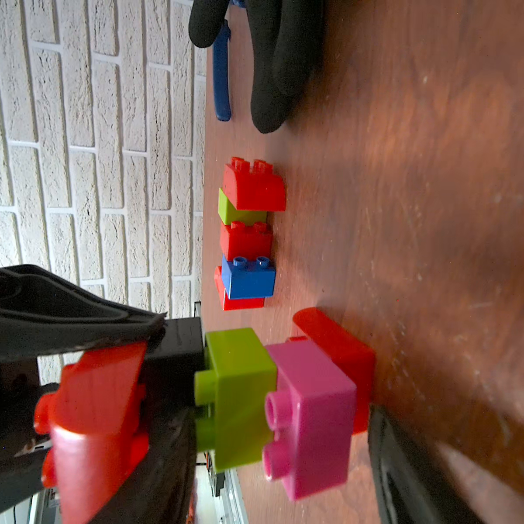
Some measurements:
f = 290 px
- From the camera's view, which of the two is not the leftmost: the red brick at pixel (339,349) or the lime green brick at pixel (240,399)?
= the red brick
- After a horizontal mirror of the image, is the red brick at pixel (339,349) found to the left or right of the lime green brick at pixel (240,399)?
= left
